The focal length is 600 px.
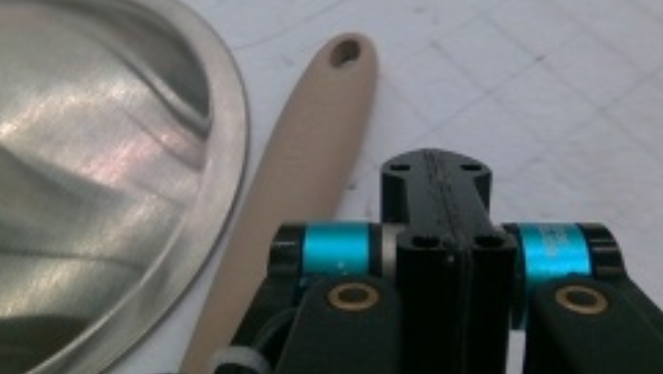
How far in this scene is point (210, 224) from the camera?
0.15 metres

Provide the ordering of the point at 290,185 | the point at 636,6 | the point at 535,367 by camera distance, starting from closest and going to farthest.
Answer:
the point at 535,367
the point at 290,185
the point at 636,6

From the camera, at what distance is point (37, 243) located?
0.15 meters

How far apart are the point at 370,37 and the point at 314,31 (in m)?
0.02

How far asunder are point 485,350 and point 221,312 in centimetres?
6.1

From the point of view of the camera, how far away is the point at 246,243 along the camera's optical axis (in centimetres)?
13.1

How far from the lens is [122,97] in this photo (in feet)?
0.55

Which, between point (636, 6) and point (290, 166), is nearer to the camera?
point (290, 166)

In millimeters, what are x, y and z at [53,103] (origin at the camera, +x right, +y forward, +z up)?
(-76, 169, 23)

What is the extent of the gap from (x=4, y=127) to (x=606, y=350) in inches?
6.19

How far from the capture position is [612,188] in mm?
143

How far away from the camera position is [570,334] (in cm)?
6.0

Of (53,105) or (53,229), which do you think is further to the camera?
(53,105)

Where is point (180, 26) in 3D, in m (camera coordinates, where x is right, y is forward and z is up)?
(-0.046, 0.183, 0.049)

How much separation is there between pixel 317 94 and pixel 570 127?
6.7 centimetres

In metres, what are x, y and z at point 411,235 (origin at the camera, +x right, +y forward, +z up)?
(0.010, 0.074, -0.006)

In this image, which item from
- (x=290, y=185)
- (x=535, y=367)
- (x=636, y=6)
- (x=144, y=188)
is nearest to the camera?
(x=535, y=367)

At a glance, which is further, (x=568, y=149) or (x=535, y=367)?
(x=568, y=149)

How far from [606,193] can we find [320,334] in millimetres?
108

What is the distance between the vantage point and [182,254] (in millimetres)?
145

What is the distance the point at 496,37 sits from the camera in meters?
0.17

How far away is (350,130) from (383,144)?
0.01m

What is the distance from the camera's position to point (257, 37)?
0.18 metres
